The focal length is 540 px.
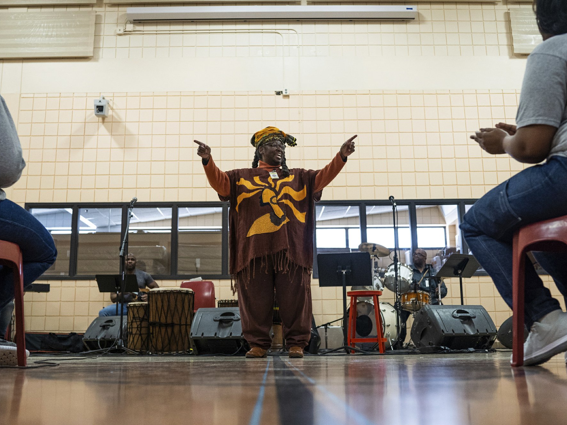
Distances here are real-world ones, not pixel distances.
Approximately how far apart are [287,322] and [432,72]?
5.77m

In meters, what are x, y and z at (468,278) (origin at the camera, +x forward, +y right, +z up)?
(7.20, 2.47, -0.89)

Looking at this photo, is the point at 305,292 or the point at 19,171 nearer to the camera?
the point at 19,171

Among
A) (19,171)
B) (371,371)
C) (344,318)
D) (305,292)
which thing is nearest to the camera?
(371,371)

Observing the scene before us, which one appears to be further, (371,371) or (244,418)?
(371,371)

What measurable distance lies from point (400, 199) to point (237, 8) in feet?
12.0

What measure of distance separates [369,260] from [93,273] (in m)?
4.10

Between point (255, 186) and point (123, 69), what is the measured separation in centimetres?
543

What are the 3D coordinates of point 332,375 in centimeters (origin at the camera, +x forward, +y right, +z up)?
(117, 11, -35)

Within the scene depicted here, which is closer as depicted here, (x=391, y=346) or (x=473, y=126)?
(x=391, y=346)

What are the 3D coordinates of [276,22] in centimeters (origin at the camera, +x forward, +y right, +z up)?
(791, -11, 281)

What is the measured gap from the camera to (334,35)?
7.93m

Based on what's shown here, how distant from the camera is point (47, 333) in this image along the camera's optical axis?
261 inches

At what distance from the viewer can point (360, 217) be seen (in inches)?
287

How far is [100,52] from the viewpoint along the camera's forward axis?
786cm

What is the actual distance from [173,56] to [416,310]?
494cm

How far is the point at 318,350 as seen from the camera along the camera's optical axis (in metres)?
5.37

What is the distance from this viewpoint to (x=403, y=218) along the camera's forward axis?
25.7 feet

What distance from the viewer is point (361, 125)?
25.0ft

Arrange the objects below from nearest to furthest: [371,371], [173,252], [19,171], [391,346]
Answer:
[371,371]
[19,171]
[391,346]
[173,252]

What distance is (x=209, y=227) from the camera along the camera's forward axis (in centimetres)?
740

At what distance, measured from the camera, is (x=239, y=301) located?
3193 millimetres

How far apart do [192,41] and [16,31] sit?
2633 millimetres
